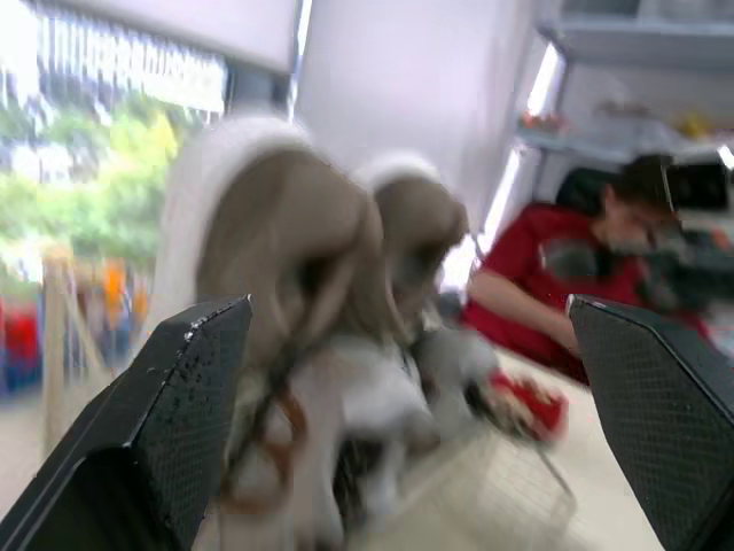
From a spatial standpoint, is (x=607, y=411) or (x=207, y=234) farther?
(x=207, y=234)

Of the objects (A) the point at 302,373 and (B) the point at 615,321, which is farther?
(A) the point at 302,373

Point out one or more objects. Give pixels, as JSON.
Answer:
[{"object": "red shirt", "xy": [540, 276]}]

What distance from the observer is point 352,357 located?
210 millimetres

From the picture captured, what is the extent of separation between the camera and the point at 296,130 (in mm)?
232

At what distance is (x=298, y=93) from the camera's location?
1.157 metres

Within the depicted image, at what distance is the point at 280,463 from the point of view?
19.8 cm

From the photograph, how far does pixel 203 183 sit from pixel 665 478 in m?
0.190

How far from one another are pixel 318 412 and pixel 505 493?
31.8 centimetres

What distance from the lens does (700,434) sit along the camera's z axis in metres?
0.062

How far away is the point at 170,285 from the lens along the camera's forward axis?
0.678 ft

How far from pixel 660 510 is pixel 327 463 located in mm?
136

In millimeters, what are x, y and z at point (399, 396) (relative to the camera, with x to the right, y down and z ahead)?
(12, 54, 196)

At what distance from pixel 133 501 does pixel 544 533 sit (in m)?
0.430

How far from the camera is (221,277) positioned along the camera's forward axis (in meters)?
0.194

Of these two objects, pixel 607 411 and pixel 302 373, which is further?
pixel 302 373

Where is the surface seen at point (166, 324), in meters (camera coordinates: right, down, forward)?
(-0.035, 0.009, 0.077)

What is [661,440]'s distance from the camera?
70mm
